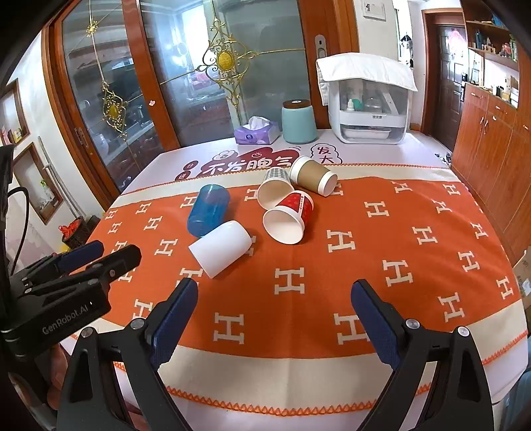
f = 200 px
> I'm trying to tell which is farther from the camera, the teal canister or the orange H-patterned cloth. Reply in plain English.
The teal canister.
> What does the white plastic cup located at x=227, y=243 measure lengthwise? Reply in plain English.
Around 4 inches, longest side.
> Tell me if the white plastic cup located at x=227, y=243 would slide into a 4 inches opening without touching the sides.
Yes
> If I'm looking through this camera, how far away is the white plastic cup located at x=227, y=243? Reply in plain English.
Estimated at 13 inches.
